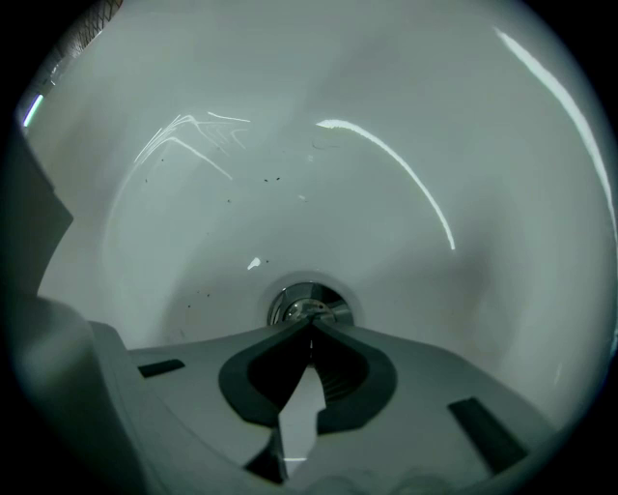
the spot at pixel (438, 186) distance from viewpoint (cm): 9.9
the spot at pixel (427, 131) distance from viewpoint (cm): 9.5
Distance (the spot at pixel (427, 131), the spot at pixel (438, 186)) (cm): 5.8
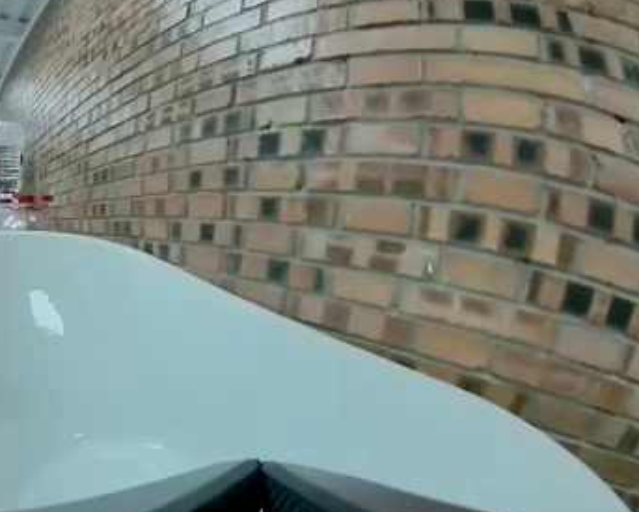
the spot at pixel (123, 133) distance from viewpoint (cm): 73.6
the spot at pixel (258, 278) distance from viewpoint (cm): 55.5
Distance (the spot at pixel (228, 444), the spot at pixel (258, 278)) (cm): 35.5
